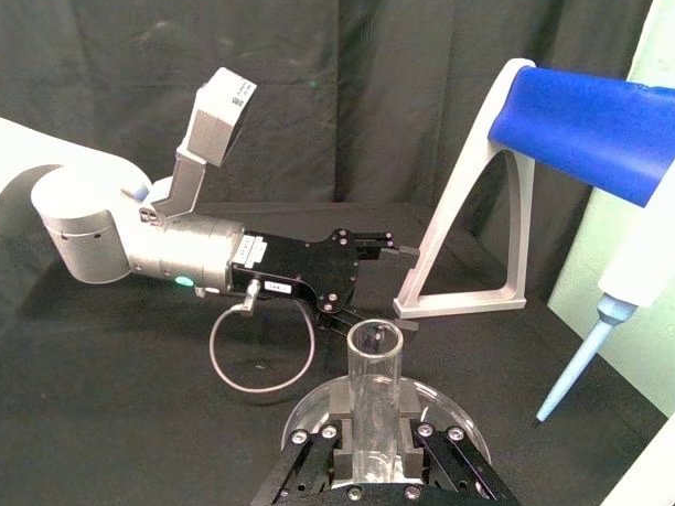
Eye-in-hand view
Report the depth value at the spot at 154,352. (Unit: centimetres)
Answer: About 41.7cm.
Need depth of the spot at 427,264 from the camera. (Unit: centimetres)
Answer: About 47.8cm.
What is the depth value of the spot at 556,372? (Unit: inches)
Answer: About 17.3in.
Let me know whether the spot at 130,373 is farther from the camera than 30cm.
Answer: Yes.
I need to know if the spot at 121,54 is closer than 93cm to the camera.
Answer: Yes.
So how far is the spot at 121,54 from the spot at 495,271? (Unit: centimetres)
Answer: About 63.8cm.
